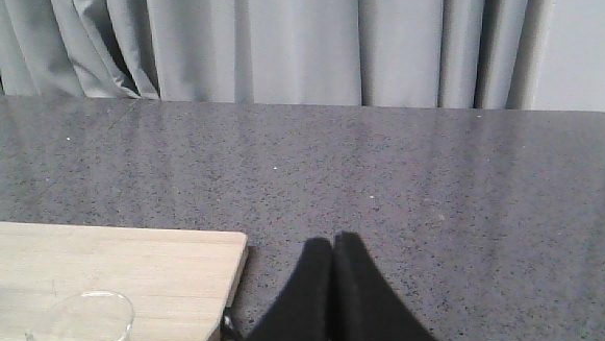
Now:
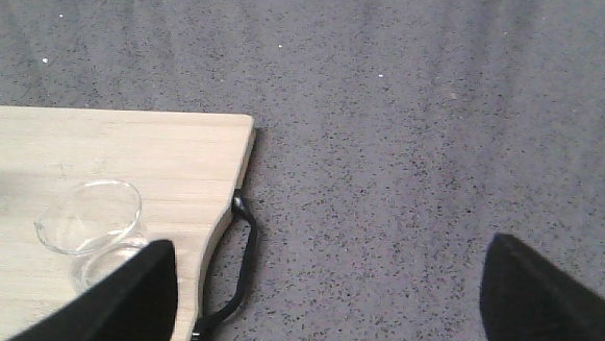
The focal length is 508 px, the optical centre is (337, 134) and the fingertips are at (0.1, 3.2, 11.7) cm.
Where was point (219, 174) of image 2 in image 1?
[210, 292]
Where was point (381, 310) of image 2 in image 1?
out of view
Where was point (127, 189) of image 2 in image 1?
[120, 301]
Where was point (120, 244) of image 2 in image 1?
out of view
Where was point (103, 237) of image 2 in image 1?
out of view
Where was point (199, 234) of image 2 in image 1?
out of view
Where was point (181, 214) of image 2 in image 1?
[170, 331]
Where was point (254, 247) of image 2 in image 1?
out of view
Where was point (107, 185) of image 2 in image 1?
[101, 296]
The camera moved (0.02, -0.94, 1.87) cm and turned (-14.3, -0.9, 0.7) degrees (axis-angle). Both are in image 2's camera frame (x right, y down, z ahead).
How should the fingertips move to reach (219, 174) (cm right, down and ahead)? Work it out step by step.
Match in image 1: (210, 292)
Lens distortion: small, but the point shifts too little to triangulate reliably
Depth by eye: about 36.6 cm
Right of the camera = (x - centre x) * depth / focal length = (219 - 337) * 36.6 / 508 = -8.5 cm
Down from the camera = (y - centre y) * depth / focal length = (174 - 134) * 36.6 / 508 = 2.9 cm
From the fingertips = (right, down, depth) - fingertips = (-8.5, 2.9, 36.6) - (0.1, 3.2, 11.7) = (-8.6, -0.3, 24.9) cm
If I closed now, would that point be between the fingertips? no
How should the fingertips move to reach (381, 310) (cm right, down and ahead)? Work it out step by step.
Match in image 1: out of view, so can't triangulate
Depth by eye: about 30.3 cm
Right of the camera = (x - centre x) * depth / focal length = (381 - 337) * 30.3 / 508 = 2.6 cm
Down from the camera = (y - centre y) * depth / focal length = (310 - 134) * 30.3 / 508 = 10.5 cm
From the fingertips = (right, down, depth) - fingertips = (2.6, 10.5, 30.3) - (0.1, 3.2, 11.7) = (2.5, 7.3, 18.6) cm
If I closed now, would that point be between the fingertips? no
